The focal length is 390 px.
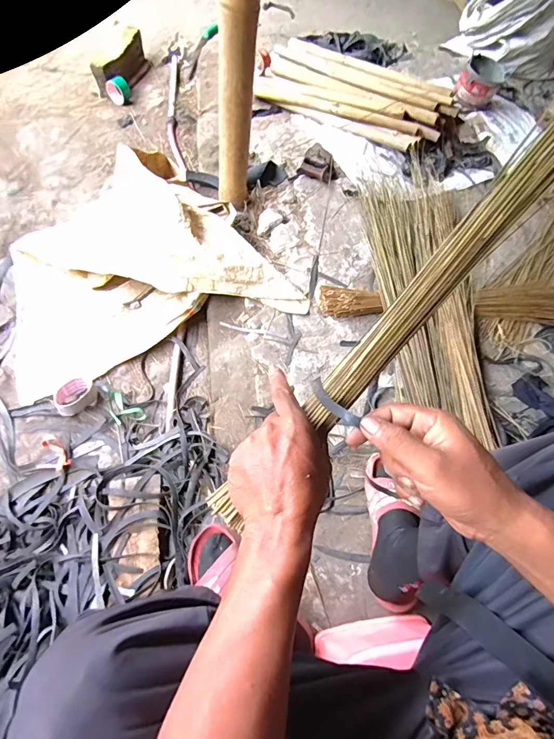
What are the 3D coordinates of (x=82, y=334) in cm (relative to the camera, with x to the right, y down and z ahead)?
(-51.0, -9.2, 102.7)

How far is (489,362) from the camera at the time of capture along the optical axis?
961 mm

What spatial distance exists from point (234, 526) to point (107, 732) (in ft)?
0.539

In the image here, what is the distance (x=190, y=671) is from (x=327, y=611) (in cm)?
47.4

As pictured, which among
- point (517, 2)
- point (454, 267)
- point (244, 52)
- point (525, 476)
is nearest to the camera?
point (454, 267)

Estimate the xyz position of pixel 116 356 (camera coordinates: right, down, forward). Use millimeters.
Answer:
(-407, -34, 991)

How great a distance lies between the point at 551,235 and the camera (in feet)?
3.852

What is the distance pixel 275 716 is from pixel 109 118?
169.2 centimetres

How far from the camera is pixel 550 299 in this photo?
1.039 m

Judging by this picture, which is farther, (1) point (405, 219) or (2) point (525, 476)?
(1) point (405, 219)

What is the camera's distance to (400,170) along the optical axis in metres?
1.186

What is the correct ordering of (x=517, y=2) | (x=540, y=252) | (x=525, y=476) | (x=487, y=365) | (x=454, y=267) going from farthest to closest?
1. (x=517, y=2)
2. (x=540, y=252)
3. (x=487, y=365)
4. (x=525, y=476)
5. (x=454, y=267)

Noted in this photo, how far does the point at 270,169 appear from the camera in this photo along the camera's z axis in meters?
1.182

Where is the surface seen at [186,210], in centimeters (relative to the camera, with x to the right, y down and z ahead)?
(-21.6, -37.8, 93.2)

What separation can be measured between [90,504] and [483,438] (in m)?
0.838

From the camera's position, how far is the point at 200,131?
1.298 m

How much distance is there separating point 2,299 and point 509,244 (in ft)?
4.691

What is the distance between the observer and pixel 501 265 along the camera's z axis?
1.113 m

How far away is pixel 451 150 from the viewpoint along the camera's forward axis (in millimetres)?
1262

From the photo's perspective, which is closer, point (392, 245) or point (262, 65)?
point (392, 245)

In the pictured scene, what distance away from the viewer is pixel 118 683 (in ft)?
0.933

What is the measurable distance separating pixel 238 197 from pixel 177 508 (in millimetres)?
830

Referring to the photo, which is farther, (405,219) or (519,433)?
(405,219)
